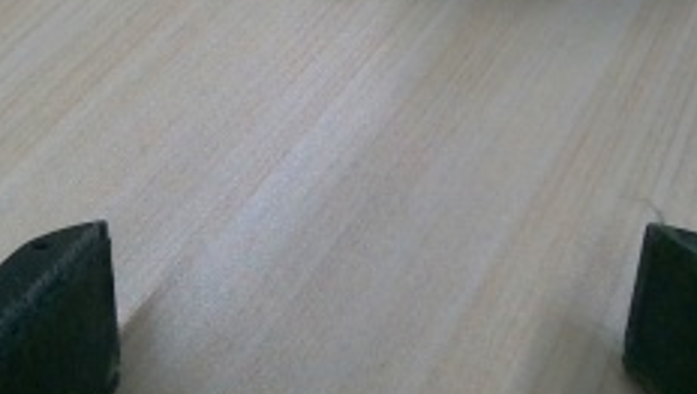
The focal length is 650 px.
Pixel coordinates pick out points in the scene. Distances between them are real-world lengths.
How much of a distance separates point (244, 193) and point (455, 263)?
3.8 cm

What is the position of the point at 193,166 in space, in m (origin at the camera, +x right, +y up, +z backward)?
(-0.028, 0.005, -0.117)

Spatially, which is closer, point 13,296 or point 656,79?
point 13,296

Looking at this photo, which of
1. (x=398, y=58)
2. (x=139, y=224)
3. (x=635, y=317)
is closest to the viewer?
(x=635, y=317)

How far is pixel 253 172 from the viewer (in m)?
0.117

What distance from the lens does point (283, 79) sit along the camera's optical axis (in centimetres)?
12.8

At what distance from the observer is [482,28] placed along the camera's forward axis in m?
0.137

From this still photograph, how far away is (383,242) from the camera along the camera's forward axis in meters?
0.111

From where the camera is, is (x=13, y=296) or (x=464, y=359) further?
(x=464, y=359)

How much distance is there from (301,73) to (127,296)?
55 millimetres

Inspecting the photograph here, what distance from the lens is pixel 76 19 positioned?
13.4 cm

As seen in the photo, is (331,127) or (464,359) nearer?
(464,359)

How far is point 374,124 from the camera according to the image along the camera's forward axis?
0.406 feet

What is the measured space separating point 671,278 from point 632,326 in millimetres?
17

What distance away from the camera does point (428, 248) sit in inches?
4.38

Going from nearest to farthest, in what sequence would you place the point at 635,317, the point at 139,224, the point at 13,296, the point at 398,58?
the point at 13,296
the point at 635,317
the point at 139,224
the point at 398,58

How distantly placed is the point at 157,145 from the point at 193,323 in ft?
0.117

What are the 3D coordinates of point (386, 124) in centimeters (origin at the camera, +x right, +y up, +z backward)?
(0.7, 1.4, -12.4)

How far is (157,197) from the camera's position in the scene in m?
0.114

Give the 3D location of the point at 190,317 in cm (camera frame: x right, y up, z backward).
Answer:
(-2.5, -1.9, -10.3)

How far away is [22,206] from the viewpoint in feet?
0.365

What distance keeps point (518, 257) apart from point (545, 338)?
0.014 meters
